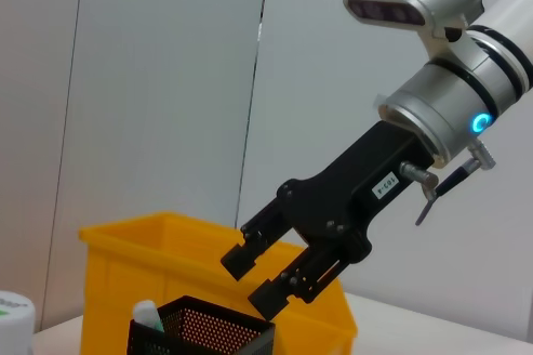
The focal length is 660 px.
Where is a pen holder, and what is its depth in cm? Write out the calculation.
Pixel: (200, 327)
Opposite edges: (130, 325), (274, 325)
Size in pixels = 274 − 130 = 144 px
Real size ≈ 9.9 cm
Depth = focal length × real size / size in pixels = 660 × 9.9 / 144 = 45.4 cm
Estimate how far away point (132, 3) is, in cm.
72.2
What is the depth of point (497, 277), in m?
0.82
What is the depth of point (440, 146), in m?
0.43
